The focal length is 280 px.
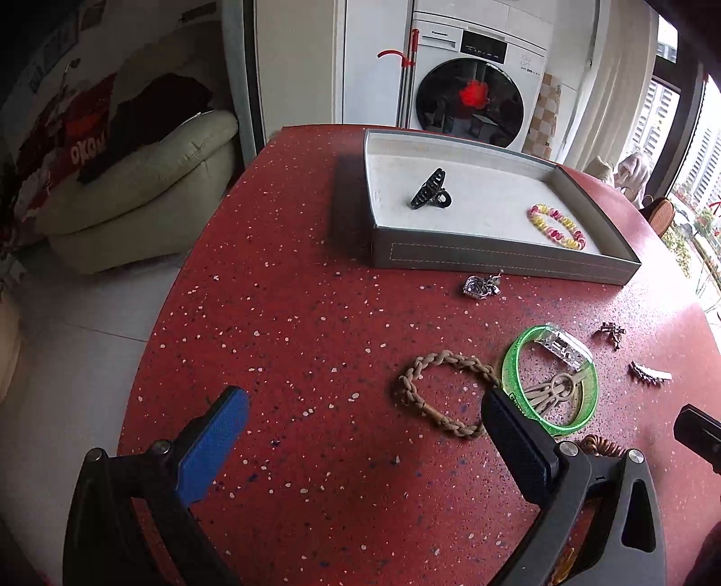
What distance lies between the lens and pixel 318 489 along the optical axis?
114 mm

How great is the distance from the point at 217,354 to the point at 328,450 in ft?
0.294

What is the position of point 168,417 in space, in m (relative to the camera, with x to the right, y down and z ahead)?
(-0.117, 0.065, 0.127)

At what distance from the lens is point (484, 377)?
0.146 m

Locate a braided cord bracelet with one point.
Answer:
(444, 392)

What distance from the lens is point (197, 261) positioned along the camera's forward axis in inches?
7.91

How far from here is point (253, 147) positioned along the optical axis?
34.41 inches

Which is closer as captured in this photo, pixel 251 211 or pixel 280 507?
pixel 280 507

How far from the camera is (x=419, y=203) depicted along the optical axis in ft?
0.781

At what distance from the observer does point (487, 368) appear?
14.8 centimetres

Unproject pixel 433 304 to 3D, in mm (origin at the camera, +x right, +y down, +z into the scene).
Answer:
(46, -3, 181)

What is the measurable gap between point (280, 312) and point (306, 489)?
109 millimetres

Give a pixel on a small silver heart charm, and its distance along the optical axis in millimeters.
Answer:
[480,286], 185 millimeters

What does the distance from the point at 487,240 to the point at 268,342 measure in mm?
156

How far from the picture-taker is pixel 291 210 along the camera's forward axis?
0.794 ft

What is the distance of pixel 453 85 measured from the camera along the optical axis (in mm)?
836

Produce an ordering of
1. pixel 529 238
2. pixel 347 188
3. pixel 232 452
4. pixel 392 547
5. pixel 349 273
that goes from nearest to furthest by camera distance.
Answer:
1. pixel 392 547
2. pixel 232 452
3. pixel 349 273
4. pixel 529 238
5. pixel 347 188

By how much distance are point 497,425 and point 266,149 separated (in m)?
0.407

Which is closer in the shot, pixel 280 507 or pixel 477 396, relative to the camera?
pixel 280 507
